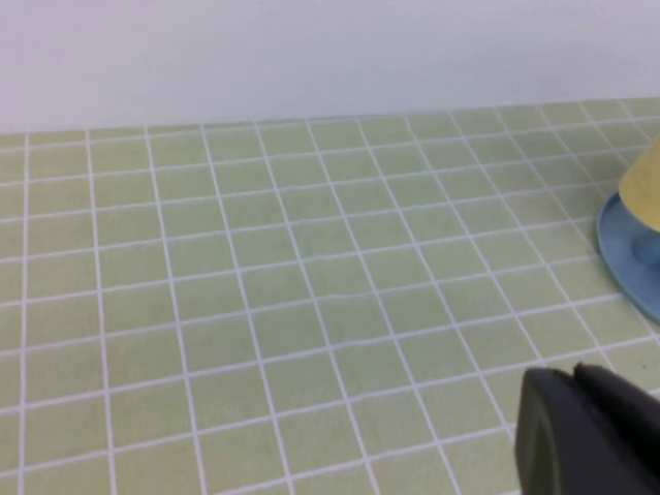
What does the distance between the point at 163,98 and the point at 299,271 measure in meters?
0.209

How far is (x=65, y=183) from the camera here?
525 mm

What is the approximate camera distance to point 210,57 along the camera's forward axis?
0.540 meters

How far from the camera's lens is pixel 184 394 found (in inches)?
16.15

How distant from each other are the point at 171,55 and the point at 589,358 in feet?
1.349

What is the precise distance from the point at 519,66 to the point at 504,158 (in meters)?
0.093

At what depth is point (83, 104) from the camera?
1.802ft

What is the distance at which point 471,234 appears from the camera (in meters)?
0.545

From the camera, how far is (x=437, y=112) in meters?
0.659

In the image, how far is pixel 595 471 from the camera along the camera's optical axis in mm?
72

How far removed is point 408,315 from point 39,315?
265 millimetres

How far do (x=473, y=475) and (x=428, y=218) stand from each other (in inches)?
9.03

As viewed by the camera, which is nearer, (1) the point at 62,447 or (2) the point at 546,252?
(1) the point at 62,447

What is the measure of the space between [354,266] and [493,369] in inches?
5.20

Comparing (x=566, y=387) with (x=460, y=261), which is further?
(x=460, y=261)

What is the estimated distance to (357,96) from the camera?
612 millimetres

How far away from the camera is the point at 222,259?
49.1 cm

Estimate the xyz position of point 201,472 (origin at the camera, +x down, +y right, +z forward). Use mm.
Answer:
(136, -77, 377)

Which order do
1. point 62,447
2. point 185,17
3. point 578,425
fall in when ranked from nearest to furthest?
point 578,425, point 62,447, point 185,17

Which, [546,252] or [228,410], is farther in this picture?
[546,252]

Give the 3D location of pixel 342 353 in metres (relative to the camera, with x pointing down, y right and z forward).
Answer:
(0.076, 0.009, 0.446)

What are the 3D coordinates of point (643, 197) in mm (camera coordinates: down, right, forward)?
(-36, 230, 466)

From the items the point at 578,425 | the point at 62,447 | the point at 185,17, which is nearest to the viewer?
the point at 578,425
